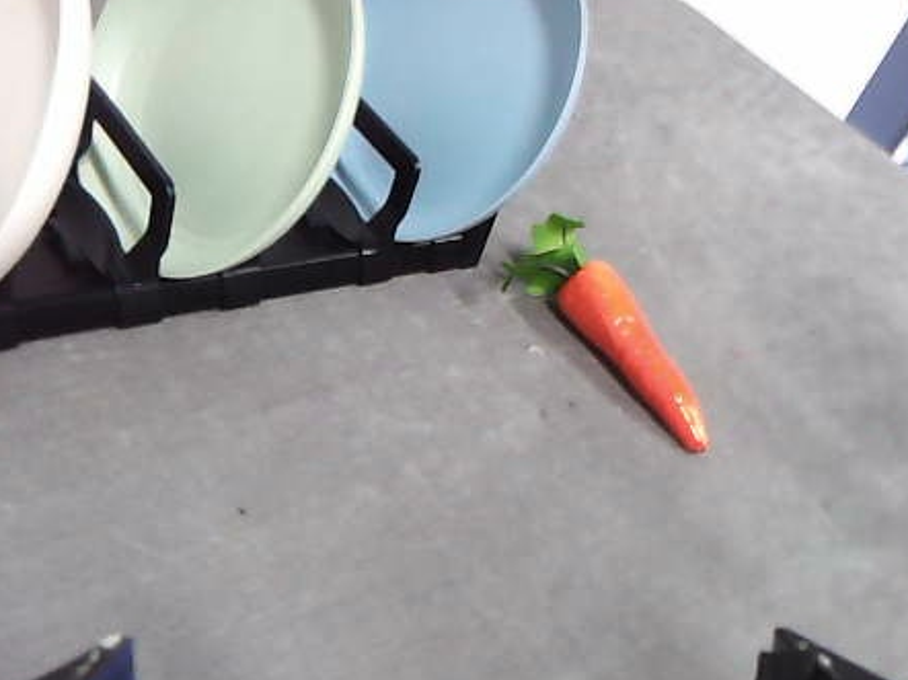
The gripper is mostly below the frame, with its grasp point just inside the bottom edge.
What is the fingertip distance to the green plate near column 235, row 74, in millimeters?
Answer: 446 mm.
how much to nudge the hand left or right for the rack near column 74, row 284
Measure in millimeters.
Answer: Left by 193 mm.
i need the depth for the rack
Measure in millimeters.
Answer: 479 mm.
